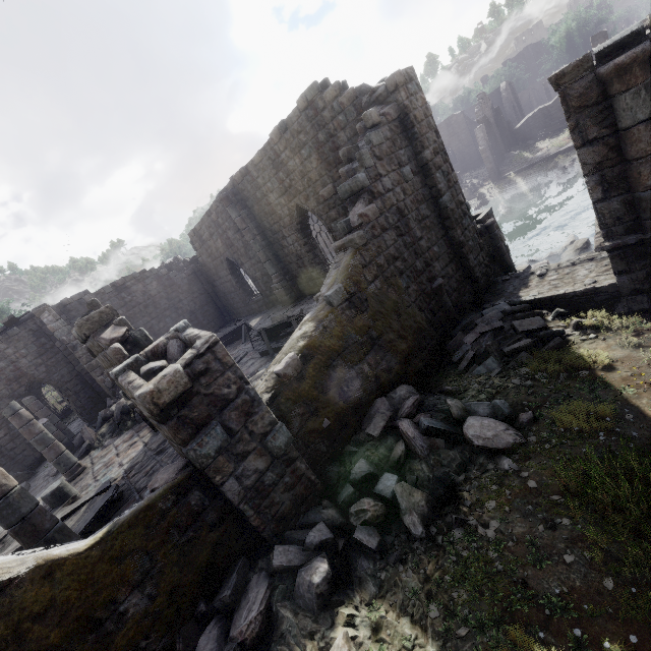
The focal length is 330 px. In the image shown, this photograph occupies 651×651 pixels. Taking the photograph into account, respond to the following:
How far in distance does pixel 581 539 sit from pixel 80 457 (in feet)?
55.4

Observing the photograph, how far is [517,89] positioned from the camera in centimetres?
6512

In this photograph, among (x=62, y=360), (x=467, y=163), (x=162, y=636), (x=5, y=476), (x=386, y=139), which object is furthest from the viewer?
(x=467, y=163)

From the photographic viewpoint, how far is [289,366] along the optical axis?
6320mm

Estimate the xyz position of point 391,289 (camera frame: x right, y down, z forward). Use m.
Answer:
(1.73, -0.95, 8.59)

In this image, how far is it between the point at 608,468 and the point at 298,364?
4.90 m

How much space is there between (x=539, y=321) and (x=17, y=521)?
1187 cm

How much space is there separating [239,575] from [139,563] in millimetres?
1427

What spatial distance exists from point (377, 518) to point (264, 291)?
55.6 ft

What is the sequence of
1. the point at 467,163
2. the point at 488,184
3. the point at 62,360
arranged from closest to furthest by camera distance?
the point at 62,360, the point at 488,184, the point at 467,163

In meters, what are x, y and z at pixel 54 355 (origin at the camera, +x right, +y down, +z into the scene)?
(-16.11, 1.78, 19.34)

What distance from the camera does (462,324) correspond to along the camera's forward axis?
32.0 feet

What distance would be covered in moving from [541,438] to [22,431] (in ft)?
49.4

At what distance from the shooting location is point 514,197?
30922 mm

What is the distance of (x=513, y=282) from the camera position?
35.6ft

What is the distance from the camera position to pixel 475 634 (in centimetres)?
363

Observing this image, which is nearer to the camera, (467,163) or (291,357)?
(291,357)

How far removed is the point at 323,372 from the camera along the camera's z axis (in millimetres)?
6801

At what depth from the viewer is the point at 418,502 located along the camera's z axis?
16.8ft

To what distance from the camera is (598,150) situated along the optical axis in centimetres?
665

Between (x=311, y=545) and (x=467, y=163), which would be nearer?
(x=311, y=545)

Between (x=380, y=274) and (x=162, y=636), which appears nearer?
(x=162, y=636)

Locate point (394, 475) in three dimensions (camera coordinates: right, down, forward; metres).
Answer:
(1.17, 2.55, 5.54)
